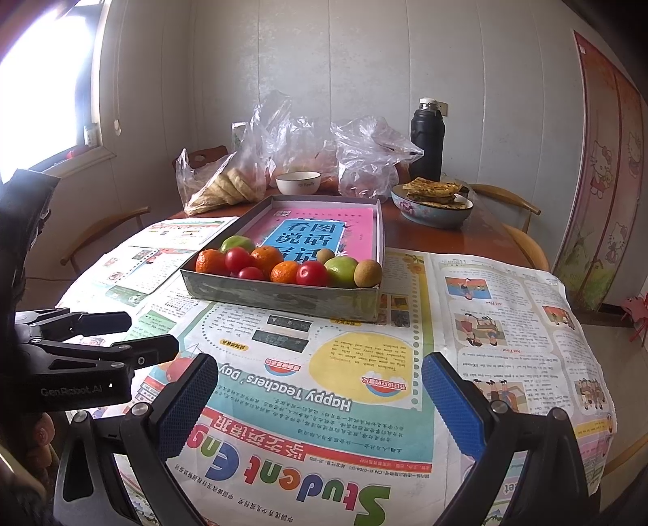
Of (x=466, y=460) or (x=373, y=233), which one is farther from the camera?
(x=373, y=233)

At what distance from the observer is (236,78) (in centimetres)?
99.2

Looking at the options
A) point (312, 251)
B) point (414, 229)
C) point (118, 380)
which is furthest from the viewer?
point (414, 229)

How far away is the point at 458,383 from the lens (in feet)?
0.26

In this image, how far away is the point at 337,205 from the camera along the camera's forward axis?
0.48 meters

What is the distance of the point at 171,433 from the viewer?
0.06m

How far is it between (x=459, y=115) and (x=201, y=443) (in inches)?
56.39

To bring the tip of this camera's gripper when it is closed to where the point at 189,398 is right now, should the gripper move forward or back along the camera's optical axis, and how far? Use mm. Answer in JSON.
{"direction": "back", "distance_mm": 51}

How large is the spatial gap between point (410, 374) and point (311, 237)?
25.8 centimetres

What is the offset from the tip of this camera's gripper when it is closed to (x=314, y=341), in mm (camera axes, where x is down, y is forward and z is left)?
(17, 94, 7)

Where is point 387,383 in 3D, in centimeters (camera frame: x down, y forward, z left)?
(8.0, 18.2, -5.3)

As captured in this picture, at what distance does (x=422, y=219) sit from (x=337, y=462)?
437 millimetres

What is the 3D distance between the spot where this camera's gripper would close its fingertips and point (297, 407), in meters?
0.07

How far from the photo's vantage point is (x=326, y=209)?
48.7cm

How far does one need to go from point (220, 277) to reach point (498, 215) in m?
1.40

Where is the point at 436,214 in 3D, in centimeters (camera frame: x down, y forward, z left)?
(-12.7, 41.4, -21.3)

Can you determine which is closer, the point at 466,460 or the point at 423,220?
the point at 466,460

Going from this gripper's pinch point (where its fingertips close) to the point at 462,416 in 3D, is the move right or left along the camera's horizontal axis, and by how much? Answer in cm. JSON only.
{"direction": "right", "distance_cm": 4.9}

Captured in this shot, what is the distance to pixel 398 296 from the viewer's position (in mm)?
275

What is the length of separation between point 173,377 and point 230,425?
7.5 centimetres

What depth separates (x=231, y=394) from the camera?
0.17 meters

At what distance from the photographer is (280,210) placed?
0.50m

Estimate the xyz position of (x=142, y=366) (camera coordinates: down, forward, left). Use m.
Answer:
(0.050, 0.115, 0.107)

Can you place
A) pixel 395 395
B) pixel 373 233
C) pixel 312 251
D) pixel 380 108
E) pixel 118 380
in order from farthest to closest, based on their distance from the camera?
1. pixel 380 108
2. pixel 373 233
3. pixel 312 251
4. pixel 395 395
5. pixel 118 380

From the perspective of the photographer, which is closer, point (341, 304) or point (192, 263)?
point (341, 304)

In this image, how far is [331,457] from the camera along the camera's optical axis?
13.3cm

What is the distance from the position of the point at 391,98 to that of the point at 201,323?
4.142ft
